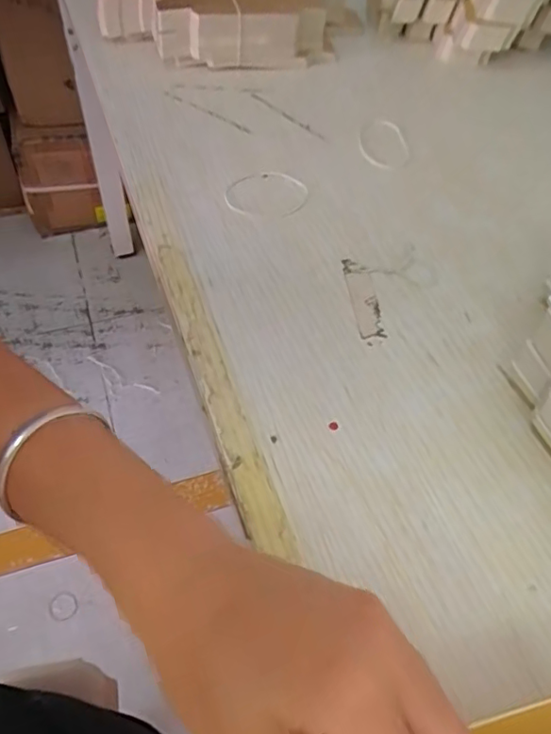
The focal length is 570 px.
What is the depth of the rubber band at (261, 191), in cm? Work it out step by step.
Opposite edges: (224, 193), (308, 193)
Real size: about 6.1 cm
Apparent size = 308 - 224 = 84 px
Depth = focal length * real size / apparent size = 570 * 6.1 / 84 = 41.4 cm
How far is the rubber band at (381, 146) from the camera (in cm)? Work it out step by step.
Opposite edges: (383, 119), (383, 168)
Real size: about 4.0 cm
Apparent size = 168 - 119 = 49 px
Depth = focal length * real size / apparent size = 570 * 4.0 / 49 = 46.5 cm
